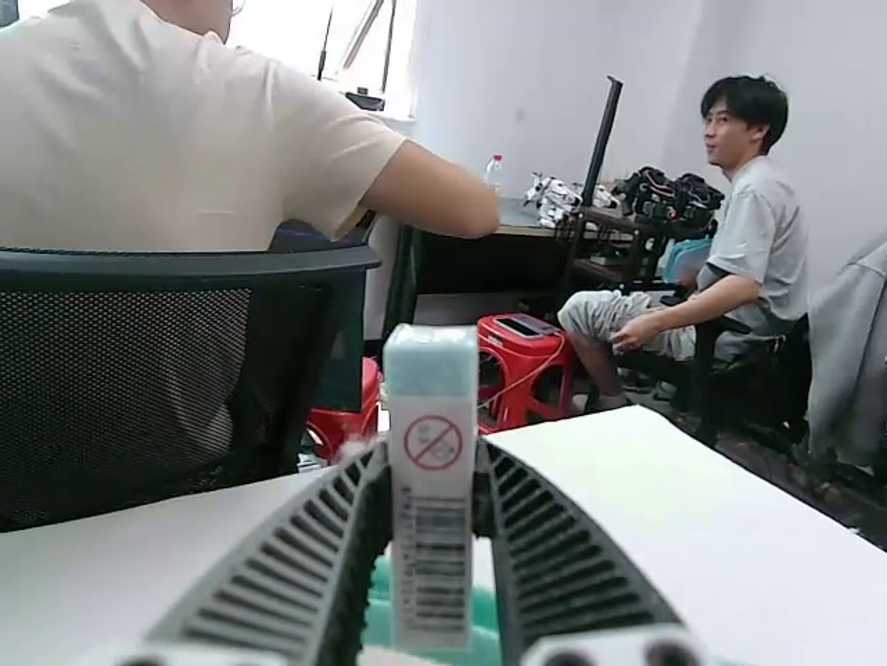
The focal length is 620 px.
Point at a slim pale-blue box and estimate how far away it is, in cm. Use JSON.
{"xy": [431, 403], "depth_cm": 11.6}
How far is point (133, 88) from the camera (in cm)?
51.9
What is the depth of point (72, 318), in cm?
44.1
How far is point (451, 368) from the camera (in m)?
0.115
